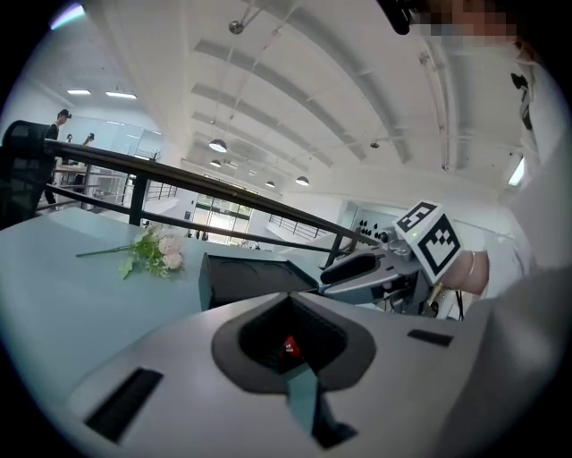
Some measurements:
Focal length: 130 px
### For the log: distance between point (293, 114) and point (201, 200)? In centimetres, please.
Close to 606 centimetres.

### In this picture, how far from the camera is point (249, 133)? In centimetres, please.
Estimated at 457 centimetres.

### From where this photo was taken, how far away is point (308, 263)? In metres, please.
It's about 0.73 metres away.

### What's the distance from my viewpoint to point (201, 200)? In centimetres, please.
That's 647 centimetres.

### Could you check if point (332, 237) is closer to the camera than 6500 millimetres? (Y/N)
Y

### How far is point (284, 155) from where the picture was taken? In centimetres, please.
Its depth is about 556 centimetres.

